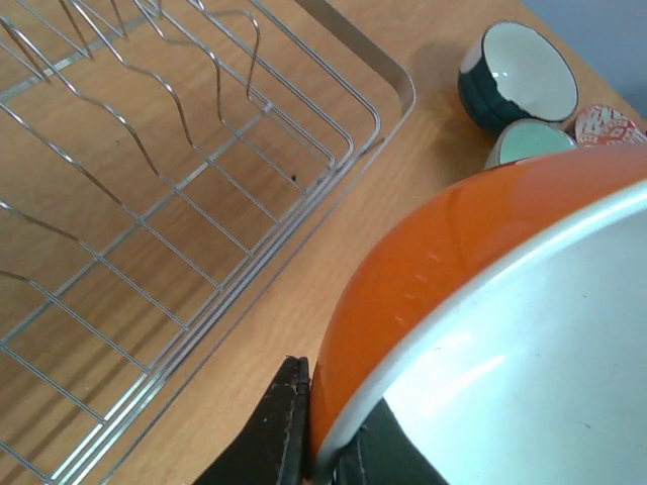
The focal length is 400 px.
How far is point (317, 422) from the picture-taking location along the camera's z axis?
6.7cm

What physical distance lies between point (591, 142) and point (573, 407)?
1.272ft

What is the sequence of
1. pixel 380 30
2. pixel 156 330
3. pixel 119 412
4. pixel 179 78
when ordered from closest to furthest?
pixel 119 412 < pixel 156 330 < pixel 179 78 < pixel 380 30

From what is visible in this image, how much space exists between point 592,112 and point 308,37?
0.978 feet

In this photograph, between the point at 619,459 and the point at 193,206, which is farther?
the point at 193,206

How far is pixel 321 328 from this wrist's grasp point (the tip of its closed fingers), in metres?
0.185

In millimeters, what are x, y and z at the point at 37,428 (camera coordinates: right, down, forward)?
(-149, 100, 207)

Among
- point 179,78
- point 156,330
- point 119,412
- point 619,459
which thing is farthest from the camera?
point 179,78

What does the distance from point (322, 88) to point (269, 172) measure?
10.4cm

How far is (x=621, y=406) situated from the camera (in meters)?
0.115

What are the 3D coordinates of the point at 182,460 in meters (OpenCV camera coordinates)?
(-0.079, 0.126, 0.224)

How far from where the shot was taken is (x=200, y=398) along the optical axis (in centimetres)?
23.8

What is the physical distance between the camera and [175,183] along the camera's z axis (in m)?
0.277

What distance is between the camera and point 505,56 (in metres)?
0.394

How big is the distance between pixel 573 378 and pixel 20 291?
0.270 m

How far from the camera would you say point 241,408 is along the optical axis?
0.244 metres

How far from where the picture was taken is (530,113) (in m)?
0.344

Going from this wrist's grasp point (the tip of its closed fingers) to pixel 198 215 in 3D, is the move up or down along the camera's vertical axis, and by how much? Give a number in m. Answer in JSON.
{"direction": "up", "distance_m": 0.050}

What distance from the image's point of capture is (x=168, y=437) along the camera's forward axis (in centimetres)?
22.6

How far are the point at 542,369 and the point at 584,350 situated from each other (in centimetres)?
1.3

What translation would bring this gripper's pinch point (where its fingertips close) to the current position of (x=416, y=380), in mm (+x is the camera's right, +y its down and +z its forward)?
(27, 7, 19)

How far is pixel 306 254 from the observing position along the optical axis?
0.293 m

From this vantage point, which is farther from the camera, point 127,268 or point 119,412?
point 127,268

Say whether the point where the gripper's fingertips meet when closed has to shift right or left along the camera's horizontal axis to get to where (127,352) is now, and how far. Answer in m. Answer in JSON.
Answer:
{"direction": "left", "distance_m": 0.115}

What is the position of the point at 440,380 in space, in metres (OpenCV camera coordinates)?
(0.036, 0.042, 0.118)

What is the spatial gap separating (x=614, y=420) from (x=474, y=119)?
0.320 metres

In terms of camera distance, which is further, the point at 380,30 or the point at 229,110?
the point at 380,30
